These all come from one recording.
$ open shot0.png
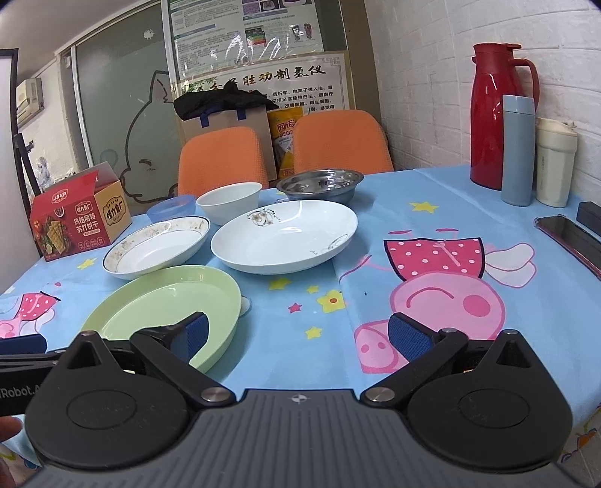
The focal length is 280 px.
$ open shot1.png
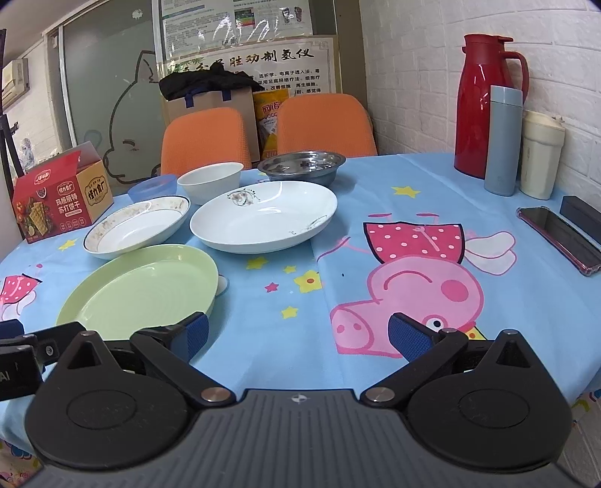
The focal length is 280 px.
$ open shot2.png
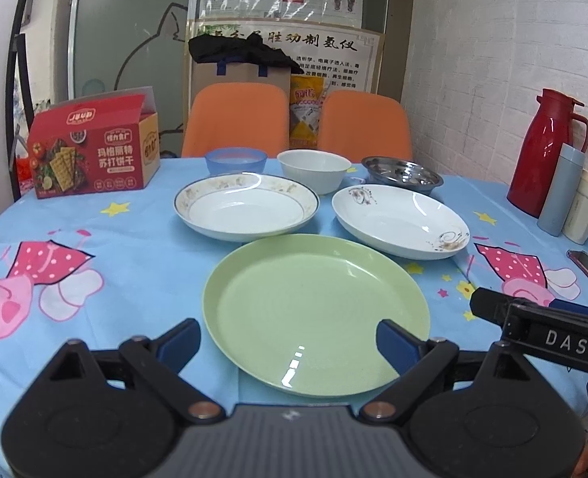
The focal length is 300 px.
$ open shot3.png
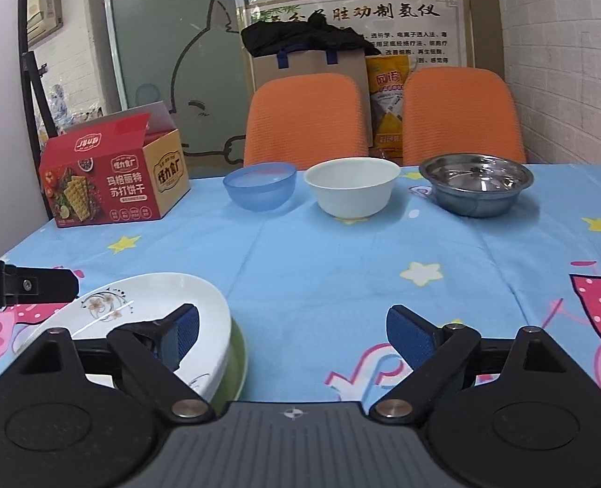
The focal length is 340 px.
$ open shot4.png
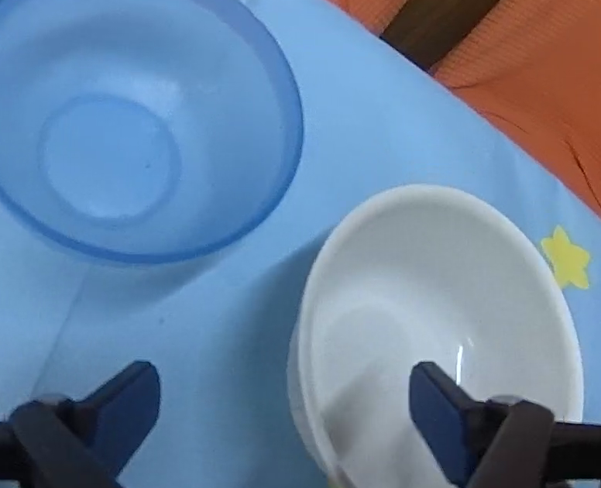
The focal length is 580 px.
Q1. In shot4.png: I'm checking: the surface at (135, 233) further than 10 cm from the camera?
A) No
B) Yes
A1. B) Yes

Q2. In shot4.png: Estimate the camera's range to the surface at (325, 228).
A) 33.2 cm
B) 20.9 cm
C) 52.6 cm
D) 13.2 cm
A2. B) 20.9 cm

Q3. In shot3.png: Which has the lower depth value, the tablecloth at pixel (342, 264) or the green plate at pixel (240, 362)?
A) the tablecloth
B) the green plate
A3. B) the green plate

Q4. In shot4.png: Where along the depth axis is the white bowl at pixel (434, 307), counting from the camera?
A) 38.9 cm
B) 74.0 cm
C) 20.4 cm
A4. C) 20.4 cm

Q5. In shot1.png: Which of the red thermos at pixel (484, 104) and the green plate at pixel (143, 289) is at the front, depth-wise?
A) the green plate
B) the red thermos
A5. A) the green plate

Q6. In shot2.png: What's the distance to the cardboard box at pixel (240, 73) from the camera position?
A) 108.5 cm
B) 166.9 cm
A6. A) 108.5 cm

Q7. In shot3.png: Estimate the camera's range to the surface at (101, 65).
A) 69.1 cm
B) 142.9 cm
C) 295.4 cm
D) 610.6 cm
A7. B) 142.9 cm

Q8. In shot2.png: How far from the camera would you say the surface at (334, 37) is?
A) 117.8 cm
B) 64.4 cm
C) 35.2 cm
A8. A) 117.8 cm

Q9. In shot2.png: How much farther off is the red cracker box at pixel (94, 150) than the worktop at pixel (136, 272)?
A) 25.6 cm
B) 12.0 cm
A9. B) 12.0 cm

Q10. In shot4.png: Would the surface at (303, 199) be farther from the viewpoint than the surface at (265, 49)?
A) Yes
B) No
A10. A) Yes

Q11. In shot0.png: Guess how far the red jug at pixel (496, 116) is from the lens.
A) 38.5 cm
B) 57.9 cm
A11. A) 38.5 cm

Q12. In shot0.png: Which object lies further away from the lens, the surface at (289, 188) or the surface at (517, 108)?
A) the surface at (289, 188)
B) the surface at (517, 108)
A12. A) the surface at (289, 188)

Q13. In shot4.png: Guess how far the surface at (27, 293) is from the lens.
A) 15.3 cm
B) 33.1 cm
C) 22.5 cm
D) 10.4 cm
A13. A) 15.3 cm

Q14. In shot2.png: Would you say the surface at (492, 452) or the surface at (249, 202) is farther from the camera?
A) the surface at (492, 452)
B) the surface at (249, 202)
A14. B) the surface at (249, 202)

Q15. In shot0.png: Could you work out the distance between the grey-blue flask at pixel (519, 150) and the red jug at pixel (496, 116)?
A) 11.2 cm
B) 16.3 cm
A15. A) 11.2 cm

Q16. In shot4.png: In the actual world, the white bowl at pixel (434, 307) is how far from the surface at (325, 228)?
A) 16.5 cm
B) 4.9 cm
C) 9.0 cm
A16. B) 4.9 cm

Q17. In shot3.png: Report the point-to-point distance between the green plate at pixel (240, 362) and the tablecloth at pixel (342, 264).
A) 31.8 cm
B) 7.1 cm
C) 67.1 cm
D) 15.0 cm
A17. D) 15.0 cm

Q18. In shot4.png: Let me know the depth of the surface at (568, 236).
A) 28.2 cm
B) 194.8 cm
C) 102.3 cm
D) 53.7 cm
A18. A) 28.2 cm

